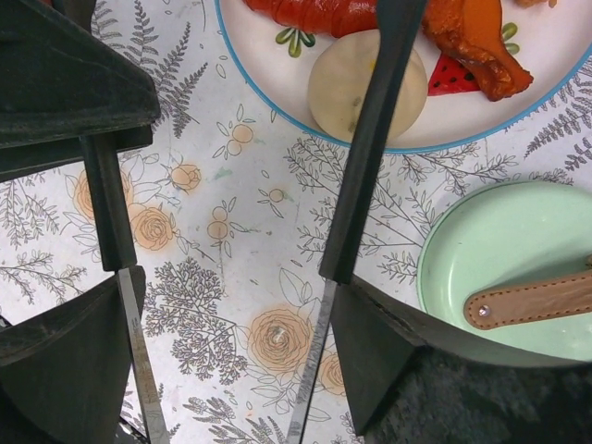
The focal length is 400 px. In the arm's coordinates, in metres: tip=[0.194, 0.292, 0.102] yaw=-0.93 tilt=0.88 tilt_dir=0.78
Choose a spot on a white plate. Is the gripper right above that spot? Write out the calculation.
White plate: pixel (490, 113)
Going straight down, the gripper lands at: (263, 254)
Error right in the picture ≈ 0.123 m
Error up in the picture ≈ 0.076 m
Picture right, in the arm's axes = (cos(yaw), sin(yaw)) = (cos(-0.93), sin(-0.93)) = (0.598, -0.802)
Picture up, in the arm's axes = (-sin(yaw), cos(yaw)) = (0.802, 0.598)
Move = error right × picture right + error up × picture up = 0.123 × (0.598, -0.802) + 0.076 × (0.802, 0.598) = (0.135, -0.053) m
New position = tip + move = (0.194, 0.292) + (0.135, -0.053) = (0.329, 0.239) m
Distance to move = √(0.135² + (-0.053)²) = 0.145 m
Lined up (within 0.02 m)? 0.145 ≥ 0.02, so no
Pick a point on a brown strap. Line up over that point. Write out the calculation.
Brown strap: pixel (546, 298)
Going straight down, the gripper lands at: (263, 254)
Error right in the picture ≈ 0.139 m
Error up in the picture ≈ -0.018 m
Picture right, in the arm's axes = (cos(yaw), sin(yaw)) = (cos(-0.93), sin(-0.93)) = (0.598, -0.802)
Picture up, in the arm's axes = (-sin(yaw), cos(yaw)) = (0.802, 0.598)
Move = error right × picture right + error up × picture up = 0.139 × (0.598, -0.802) + (-0.018) × (0.802, 0.598) = (0.069, -0.122) m
New position = tip + move = (0.194, 0.292) + (0.069, -0.122) = (0.263, 0.170) m
Distance to move = √(0.069² + (-0.122)²) = 0.140 m
Lined up already (within 0.02 m)? 0.140 ≥ 0.02, so no
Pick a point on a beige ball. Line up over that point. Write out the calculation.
Beige ball: pixel (345, 88)
Going straight down, the gripper lands at: (263, 254)
Error right in the picture ≈ 0.046 m
Error up in the picture ≈ 0.083 m
Picture right, in the arm's axes = (cos(yaw), sin(yaw)) = (cos(-0.93), sin(-0.93)) = (0.598, -0.802)
Picture up, in the arm's axes = (-sin(yaw), cos(yaw)) = (0.802, 0.598)
Move = error right × picture right + error up × picture up = 0.046 × (0.598, -0.802) + 0.083 × (0.802, 0.598) = (0.094, 0.013) m
New position = tip + move = (0.194, 0.292) + (0.094, 0.013) = (0.288, 0.305) m
Distance to move = √(0.094² + 0.013²) = 0.095 m
Lined up already (within 0.02 m)? 0.095 ≥ 0.02, so no
